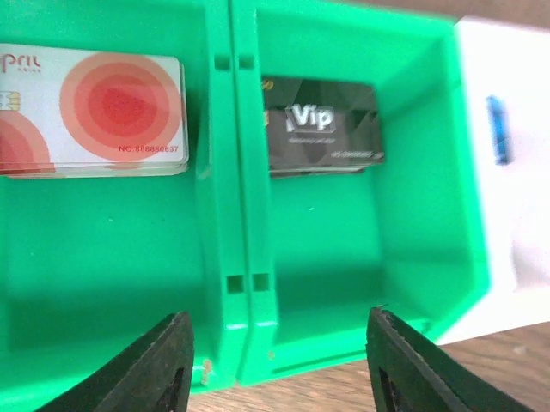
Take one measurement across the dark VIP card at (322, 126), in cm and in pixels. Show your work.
True span ≈ 5.7 cm
Edge pixels: (320, 81), (326, 173)
Span in the image = √((326 − 320)² + (173 − 81)²) = 92 px
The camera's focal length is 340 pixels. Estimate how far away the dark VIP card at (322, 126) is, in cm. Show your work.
Distance = focal length × true span ÷ span in the image = 340 × 5.7 ÷ 92 = 21.1 cm
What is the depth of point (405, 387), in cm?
6.9
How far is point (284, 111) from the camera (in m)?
0.20
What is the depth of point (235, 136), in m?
0.14
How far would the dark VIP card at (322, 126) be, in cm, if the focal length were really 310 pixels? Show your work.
Distance = focal length × true span ÷ span in the image = 310 × 5.7 ÷ 92 = 19.2 cm
